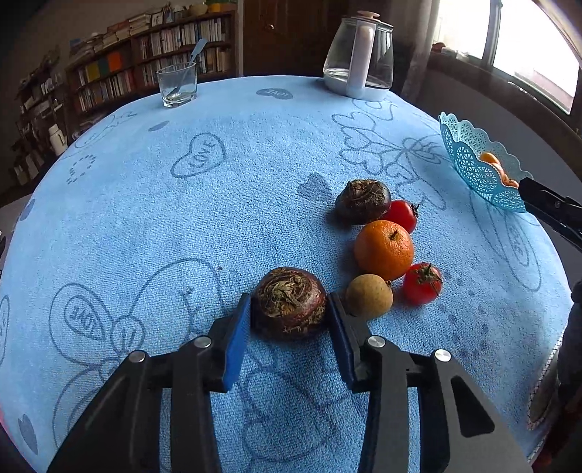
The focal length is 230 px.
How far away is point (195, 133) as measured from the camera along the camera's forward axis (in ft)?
0.80

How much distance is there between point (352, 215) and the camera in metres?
0.15

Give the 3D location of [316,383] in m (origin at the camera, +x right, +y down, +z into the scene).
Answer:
(0.013, 0.074, 0.097)

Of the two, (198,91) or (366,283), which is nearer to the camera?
(366,283)

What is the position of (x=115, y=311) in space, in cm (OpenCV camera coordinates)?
(-11.3, 4.8, 10.8)

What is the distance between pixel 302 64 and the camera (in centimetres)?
151.9

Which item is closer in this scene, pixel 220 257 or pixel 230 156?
pixel 220 257

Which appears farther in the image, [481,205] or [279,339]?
[481,205]

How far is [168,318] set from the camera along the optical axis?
0.371 ft

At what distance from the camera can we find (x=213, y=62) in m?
1.29

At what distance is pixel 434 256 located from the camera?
0.15 metres

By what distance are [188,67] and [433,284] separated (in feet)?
1.48

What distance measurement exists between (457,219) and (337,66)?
422 millimetres

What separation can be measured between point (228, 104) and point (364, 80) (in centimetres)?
24.0

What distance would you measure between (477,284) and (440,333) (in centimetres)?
6.8

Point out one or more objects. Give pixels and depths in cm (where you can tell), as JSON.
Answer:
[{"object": "small tan fruit", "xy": [369, 295], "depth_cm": 11.3}, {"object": "spoon", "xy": [198, 48]}, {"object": "dark brown mangosteen", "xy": [290, 302], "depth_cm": 10.7}, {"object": "white handle", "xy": [360, 58], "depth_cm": 28.5}, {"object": "basket", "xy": [476, 171], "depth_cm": 18.7}]

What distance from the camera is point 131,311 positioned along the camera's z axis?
11.1cm

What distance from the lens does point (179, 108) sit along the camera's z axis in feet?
1.01
